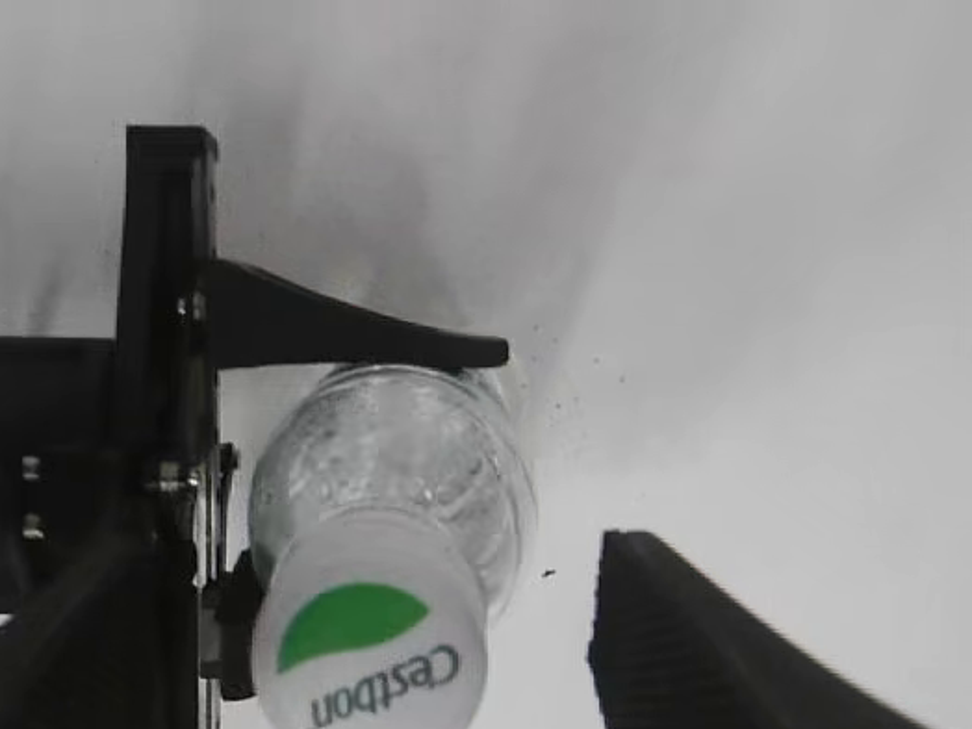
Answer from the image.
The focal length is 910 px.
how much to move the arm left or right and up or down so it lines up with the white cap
left 0.001 m, down 0.006 m
